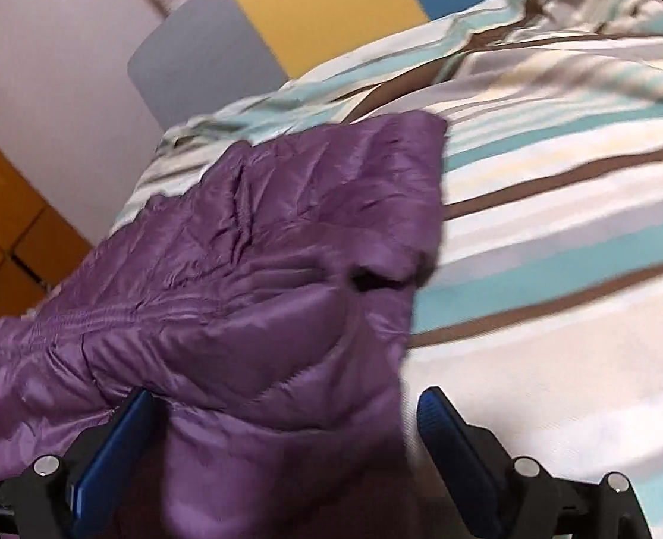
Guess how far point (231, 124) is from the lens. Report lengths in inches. Roughly 32.3 in.
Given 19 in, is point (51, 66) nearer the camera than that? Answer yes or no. No
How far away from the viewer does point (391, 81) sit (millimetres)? It's about 382 mm away.
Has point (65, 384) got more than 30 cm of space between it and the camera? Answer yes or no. No
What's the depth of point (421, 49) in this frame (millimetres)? Point (421, 49) sits about 722 mm away.
